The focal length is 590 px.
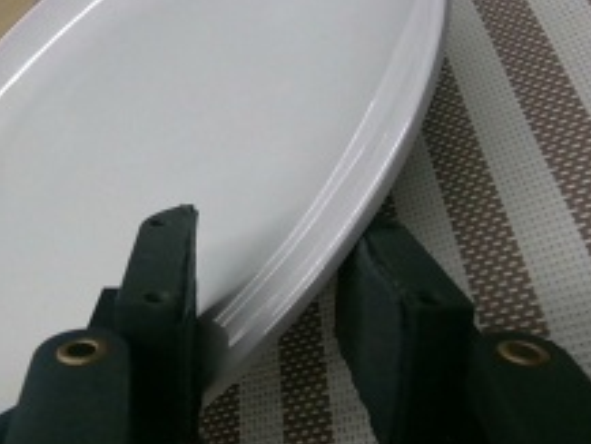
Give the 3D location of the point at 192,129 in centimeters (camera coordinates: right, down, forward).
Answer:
(-3.1, -2.7, 17.1)

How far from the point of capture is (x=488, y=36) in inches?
6.66

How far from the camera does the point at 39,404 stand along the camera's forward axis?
2.28 inches

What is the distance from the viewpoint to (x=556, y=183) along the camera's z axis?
0.137 m

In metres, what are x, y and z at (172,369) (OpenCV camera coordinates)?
(-0.015, 0.018, 0.072)

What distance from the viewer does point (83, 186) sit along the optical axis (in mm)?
181

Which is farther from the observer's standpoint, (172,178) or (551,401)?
(172,178)

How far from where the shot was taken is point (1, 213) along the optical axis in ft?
0.620

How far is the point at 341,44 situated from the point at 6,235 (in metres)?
0.120

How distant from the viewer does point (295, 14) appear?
0.544 feet

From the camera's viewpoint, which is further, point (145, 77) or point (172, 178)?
point (145, 77)

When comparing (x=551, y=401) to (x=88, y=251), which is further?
(x=88, y=251)

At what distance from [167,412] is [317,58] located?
0.335ft

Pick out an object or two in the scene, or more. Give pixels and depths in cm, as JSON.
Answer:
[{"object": "plate", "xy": [186, 123], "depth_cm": 17.3}]

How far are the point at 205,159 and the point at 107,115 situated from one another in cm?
5.4

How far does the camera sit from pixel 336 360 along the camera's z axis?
137 mm

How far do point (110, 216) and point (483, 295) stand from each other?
0.101m

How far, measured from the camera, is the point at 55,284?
0.516 ft
